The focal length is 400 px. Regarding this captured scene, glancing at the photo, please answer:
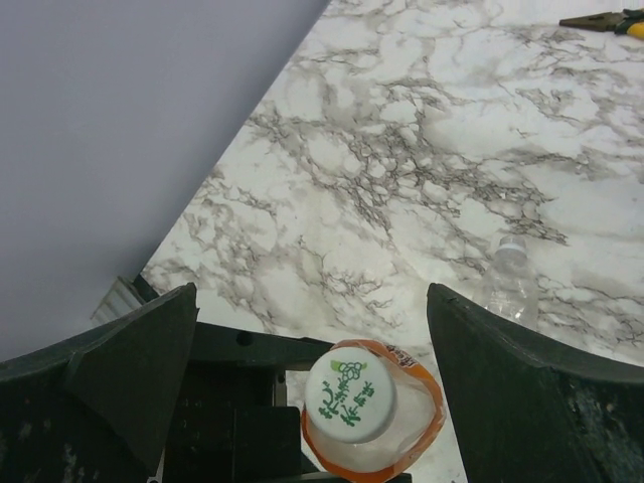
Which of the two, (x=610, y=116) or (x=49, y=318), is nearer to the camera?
(x=610, y=116)

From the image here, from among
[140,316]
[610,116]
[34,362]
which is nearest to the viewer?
[34,362]

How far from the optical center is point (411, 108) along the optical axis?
57.9 centimetres

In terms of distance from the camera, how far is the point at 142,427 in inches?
4.14

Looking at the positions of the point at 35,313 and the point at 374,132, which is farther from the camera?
the point at 35,313

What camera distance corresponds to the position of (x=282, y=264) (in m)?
0.588

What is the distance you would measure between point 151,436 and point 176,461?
0.339 ft

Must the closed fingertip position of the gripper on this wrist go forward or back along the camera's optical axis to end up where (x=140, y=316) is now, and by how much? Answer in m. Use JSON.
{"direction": "back", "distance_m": 0.039}

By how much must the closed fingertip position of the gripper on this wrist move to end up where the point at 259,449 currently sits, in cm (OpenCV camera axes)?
(-3.1, 9.6, 7.2)

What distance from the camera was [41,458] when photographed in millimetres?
70

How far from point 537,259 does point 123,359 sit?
0.451 meters

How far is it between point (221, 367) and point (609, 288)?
39.9 centimetres

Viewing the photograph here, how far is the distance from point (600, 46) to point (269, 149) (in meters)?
0.486

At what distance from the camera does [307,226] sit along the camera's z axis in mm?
590

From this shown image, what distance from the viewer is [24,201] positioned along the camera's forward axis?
0.557 metres

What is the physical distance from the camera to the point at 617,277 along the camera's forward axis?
40.4cm

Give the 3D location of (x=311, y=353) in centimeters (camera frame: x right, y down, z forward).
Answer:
(-0.7, 5.8, 21.1)

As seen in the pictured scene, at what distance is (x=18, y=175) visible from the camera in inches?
21.14

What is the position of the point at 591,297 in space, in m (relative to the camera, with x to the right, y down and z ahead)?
(0.278, 0.055, 0.408)

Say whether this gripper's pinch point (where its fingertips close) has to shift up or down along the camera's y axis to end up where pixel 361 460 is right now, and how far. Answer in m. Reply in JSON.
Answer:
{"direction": "down", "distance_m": 0.066}

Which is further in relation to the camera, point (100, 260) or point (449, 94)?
point (100, 260)

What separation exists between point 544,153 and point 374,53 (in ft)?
1.057

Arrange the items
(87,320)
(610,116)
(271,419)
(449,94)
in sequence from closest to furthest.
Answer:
(271,419) → (610,116) → (449,94) → (87,320)

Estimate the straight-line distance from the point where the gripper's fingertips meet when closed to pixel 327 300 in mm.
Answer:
392

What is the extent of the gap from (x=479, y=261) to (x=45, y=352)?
1.488 feet

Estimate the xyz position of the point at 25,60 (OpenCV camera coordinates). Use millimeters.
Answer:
(-377, -231, 490)

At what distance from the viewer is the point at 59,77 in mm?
522
